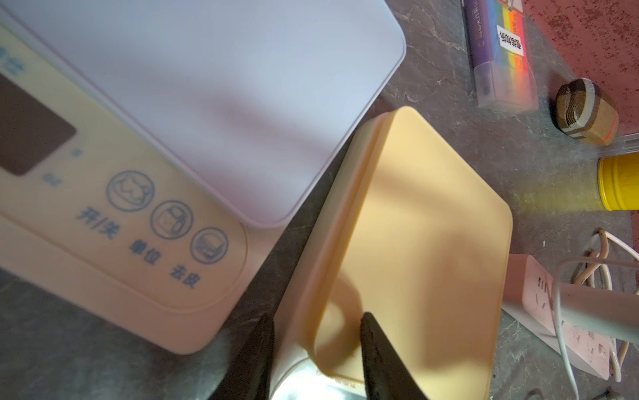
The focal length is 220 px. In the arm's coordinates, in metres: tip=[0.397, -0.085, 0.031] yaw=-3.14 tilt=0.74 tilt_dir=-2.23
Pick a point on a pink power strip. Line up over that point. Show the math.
Pink power strip: at (529, 279)
Going straight down, the gripper lands at: (317, 325)
Offset right in the image ≈ 0.198 m
Offset up in the image ≈ -0.004 m
Image right, in the arm's axes = (cos(yaw), sin(yaw)) = (cos(-3.14), sin(-3.14)) = (-1.000, -0.002)
Image up, in the arm's axes = (-sin(yaw), cos(yaw)) = (0.002, -1.000)
Move = offset right × image right + offset up × image up = 0.198 × (-1.000, -0.002) + (-0.004) × (0.002, -1.000) = (-0.198, 0.004) m
Goal = tip + move = (0.397, -0.085) + (-0.198, 0.004) = (0.199, -0.081) m
Distance to move = √((-0.198)² + 0.004²) = 0.198 m
Lined up to begin with (within 0.02 m)? 0.198 ≥ 0.02, so no
